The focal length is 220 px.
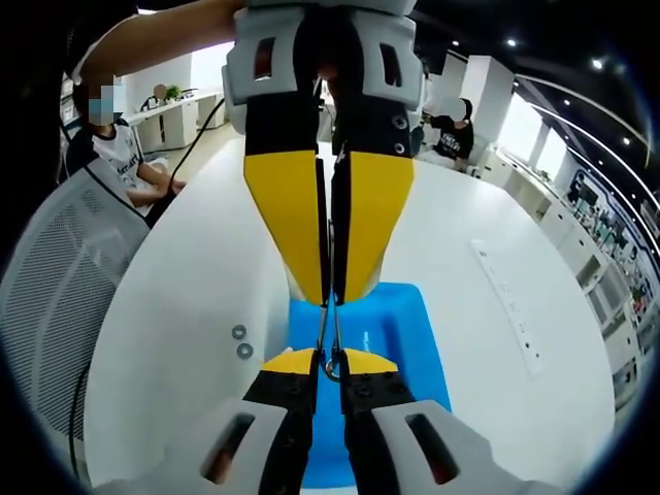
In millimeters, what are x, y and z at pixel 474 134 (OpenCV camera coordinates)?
(1441, -1194, 1614)

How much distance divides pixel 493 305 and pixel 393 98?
0.336 metres

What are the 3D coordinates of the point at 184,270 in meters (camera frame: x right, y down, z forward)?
(-0.185, 0.022, 0.228)

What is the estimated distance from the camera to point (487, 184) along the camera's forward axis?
74.0cm

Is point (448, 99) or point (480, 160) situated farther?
point (480, 160)

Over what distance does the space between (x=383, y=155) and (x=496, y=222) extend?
60.8cm

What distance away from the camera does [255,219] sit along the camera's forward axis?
12.56 inches

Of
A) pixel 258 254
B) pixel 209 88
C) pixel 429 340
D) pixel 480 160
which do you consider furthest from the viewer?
pixel 209 88

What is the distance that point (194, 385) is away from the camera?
0.142 meters

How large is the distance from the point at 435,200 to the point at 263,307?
1.469ft

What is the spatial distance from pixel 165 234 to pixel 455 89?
4537 millimetres

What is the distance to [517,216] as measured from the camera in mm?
569

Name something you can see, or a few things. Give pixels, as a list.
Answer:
- tweezers (336,324)

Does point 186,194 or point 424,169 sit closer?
point 186,194

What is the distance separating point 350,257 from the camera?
0.068 metres

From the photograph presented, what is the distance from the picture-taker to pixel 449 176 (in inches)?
25.12

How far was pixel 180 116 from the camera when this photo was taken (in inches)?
79.23

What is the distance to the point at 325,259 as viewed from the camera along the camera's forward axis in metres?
0.069
